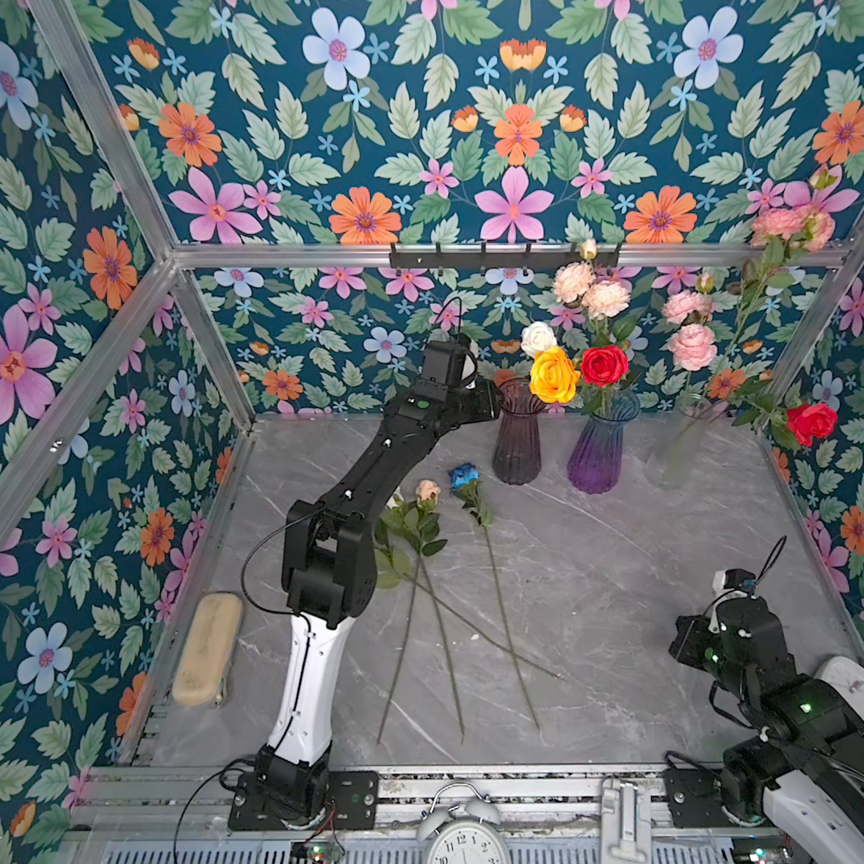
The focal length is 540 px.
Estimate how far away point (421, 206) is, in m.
0.89
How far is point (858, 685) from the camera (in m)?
0.82
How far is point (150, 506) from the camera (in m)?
0.93
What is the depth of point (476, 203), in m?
0.89
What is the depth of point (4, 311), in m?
0.64
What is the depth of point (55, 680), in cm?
72.8
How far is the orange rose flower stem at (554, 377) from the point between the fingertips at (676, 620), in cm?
42.7
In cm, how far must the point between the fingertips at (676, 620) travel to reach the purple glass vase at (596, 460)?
32.5
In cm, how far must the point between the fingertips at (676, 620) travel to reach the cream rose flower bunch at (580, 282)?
55.7
